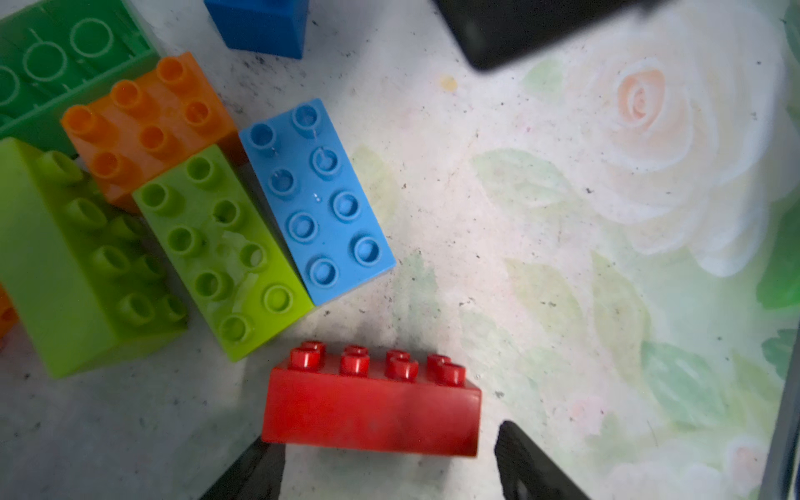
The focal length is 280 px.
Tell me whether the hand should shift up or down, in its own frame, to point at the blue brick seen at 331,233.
Up
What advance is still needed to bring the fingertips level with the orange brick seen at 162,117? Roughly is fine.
4 centimeters
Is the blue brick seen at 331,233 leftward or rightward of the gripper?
Left
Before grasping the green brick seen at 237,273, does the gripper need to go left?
Yes
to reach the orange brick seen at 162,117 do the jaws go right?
No
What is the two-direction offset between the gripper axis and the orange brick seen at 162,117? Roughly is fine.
7 centimeters left / 9 centimeters up
